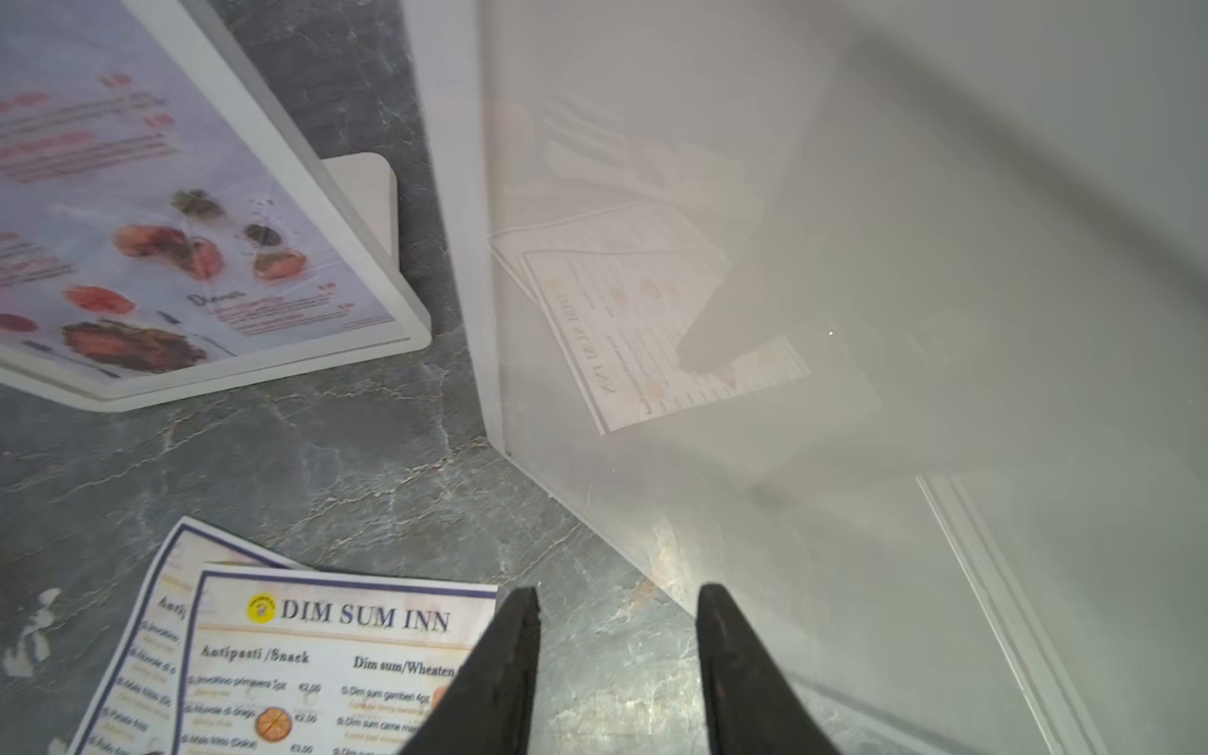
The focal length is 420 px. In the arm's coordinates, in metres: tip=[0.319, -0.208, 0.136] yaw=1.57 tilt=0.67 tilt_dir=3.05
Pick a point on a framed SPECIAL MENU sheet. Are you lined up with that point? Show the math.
Framed SPECIAL MENU sheet: pixel (199, 268)
Spot straight below the gripper: (592, 529)
Gap right in the picture ≈ -0.143 m
Gap up in the picture ≈ 0.096 m
Picture right, in the arm's axes = (cos(yaw), sin(yaw)) = (cos(1.57), sin(1.57)) = (0.001, 1.000)
Picture up, in the arm's axes = (-sin(yaw), cos(yaw)) = (-1.000, 0.001)
Move = gap right × picture right + gap up × picture up = -0.143 × (0.001, 1.000) + 0.096 × (-1.000, 0.001) = (-0.096, -0.143) m
New position = tip + move = (0.319, -0.208) + (-0.096, -0.143) = (0.223, -0.351) m
Distance to move = √((-0.096)² + (-0.143)²) = 0.172 m
Lined up (within 0.02 m)? 0.172 ≥ 0.02, so no
